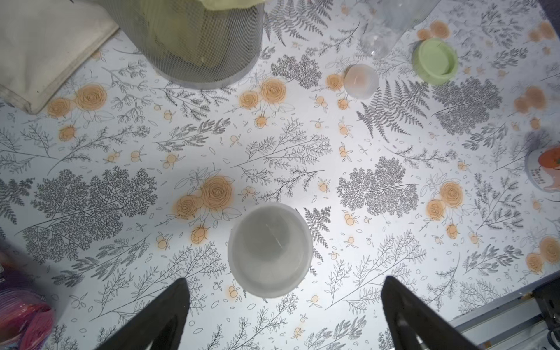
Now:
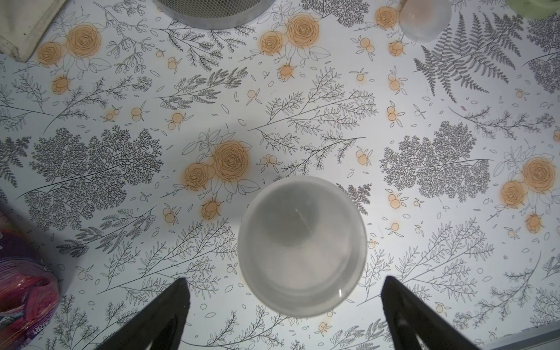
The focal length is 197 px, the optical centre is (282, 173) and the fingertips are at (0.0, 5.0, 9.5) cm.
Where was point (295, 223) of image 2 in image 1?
[270, 242]
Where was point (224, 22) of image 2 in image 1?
[211, 84]
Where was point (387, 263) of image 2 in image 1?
[347, 270]
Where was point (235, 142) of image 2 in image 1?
[220, 177]
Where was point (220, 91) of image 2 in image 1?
[208, 136]
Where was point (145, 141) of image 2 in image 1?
[142, 178]
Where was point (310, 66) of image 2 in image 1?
[280, 117]
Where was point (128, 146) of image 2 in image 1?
[127, 184]
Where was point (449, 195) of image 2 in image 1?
[390, 213]
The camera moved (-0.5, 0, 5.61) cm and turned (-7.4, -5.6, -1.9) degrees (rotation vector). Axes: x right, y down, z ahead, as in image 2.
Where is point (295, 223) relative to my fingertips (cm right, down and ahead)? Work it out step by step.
Same point in image 1: (270, 242)
Lens distortion: small, but non-square pixels can throw off triangulation
Depth ≈ 10.2 cm
Right of the camera ≈ 0.7 cm
Down from the camera ≈ 2.4 cm
From the fingertips = (right, down, depth) - fingertips = (0.7, 2.4, 10.2) - (0.0, 5.0, 9.5) = (0.7, -2.6, 0.7) cm
Would closing now pinch that exact spot? no
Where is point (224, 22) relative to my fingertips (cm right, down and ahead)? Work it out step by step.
Same point in image 1: (211, 84)
Lens distortion: small, but non-square pixels can throw off triangulation
Depth ≈ 22.8 cm
Right of the camera ≈ -6.8 cm
Down from the camera ≈ -16.5 cm
From the fingertips = (right, down, depth) - fingertips = (-6.8, -16.5, 22.8) - (0.0, 5.0, 9.5) = (-6.8, -21.5, 13.3) cm
Would closing now pinch that exact spot? no
